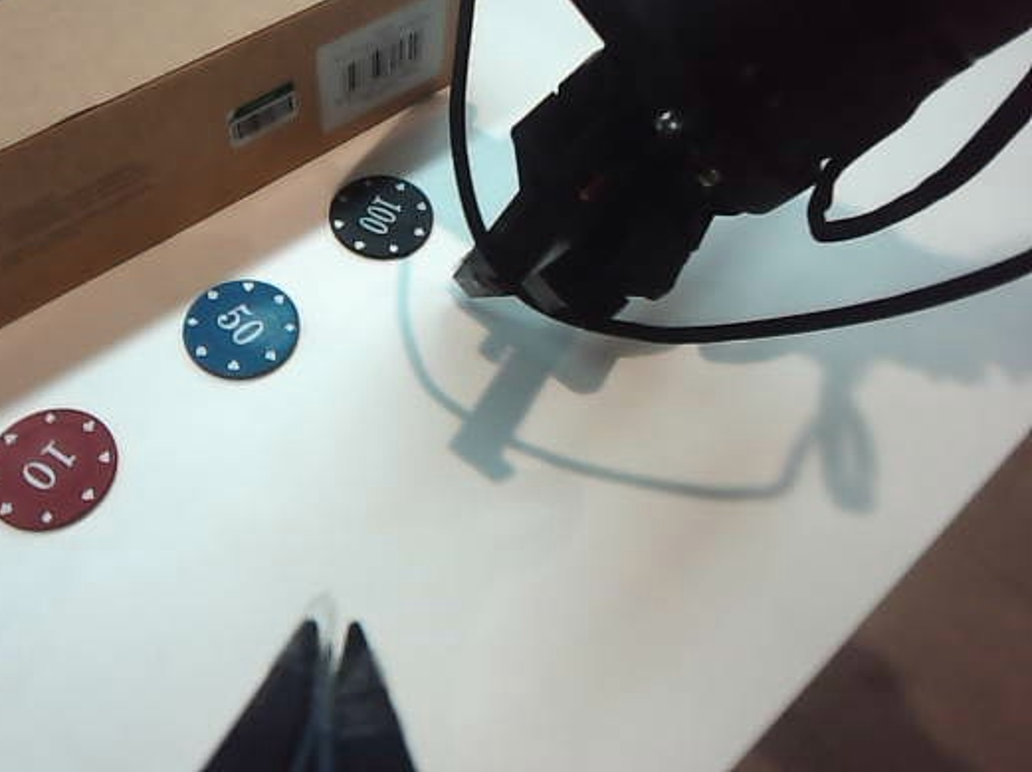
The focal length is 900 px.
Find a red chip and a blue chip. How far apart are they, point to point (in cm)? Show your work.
Red chip: pixel (48, 470), depth ≈ 26.9 cm
Blue chip: pixel (242, 327), depth ≈ 30.1 cm
Offset across the image ≈ 6.6 cm
Depth offset = 30.1 - 26.9 = 3.2 cm
Distance = sqrt(offset across the image^2 + depth offset^2) = sqrt(6.6^2 + 3.2^2) = 7.3 cm
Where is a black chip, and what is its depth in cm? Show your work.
Pixel: (379, 216)
Opposite edges: (329, 217), (432, 217)
Apparent size = 432 - 329 = 103 px
True size ≈ 3.8 cm
Depth = focal length * true size / apparent size = 900 * 3.8 / 103 = 33.2 cm
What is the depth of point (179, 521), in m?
0.263
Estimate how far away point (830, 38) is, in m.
0.196
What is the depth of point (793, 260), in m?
0.333
